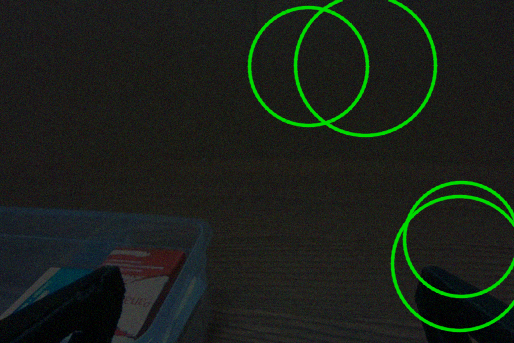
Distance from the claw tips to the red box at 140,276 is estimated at 19 cm.
